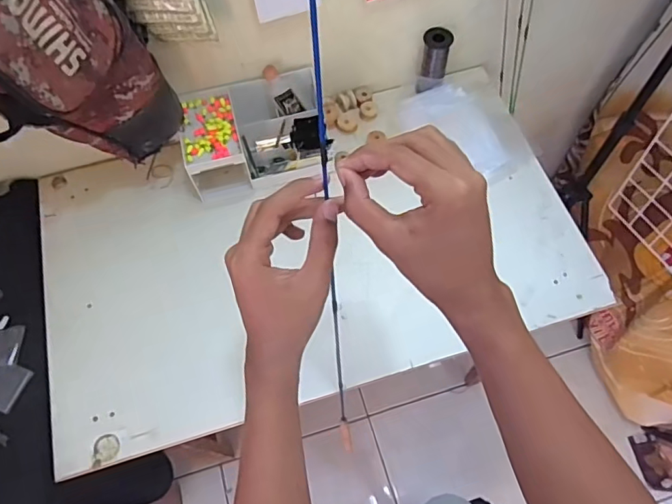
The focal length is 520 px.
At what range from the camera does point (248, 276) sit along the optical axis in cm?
35.5

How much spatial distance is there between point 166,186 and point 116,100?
210mm

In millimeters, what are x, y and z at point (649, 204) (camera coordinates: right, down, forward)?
(610, -92, 1009)

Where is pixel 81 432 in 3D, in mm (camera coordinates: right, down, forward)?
(-340, 241, 695)

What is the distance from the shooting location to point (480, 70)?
95.5 cm

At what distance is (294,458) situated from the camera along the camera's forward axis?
379 mm

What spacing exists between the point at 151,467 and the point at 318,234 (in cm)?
84.5

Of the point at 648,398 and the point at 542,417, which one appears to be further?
the point at 648,398

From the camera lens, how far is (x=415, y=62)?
0.896m

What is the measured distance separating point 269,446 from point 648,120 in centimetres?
103.6

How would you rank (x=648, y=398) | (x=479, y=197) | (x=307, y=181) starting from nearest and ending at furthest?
(x=479, y=197)
(x=307, y=181)
(x=648, y=398)

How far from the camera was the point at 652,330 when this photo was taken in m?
1.124

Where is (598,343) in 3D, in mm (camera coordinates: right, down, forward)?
(673, 234, 1330)

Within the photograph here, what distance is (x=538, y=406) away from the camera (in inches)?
13.37

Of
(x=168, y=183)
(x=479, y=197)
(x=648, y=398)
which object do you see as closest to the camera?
(x=479, y=197)

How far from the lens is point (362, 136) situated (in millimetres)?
915

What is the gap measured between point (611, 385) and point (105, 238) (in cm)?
122.5

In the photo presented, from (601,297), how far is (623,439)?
31.26 inches

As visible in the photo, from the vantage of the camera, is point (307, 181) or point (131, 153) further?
point (131, 153)

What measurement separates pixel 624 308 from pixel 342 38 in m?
0.922

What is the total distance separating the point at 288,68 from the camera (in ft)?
2.719

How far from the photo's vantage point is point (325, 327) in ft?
2.497

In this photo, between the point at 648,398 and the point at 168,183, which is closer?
the point at 168,183
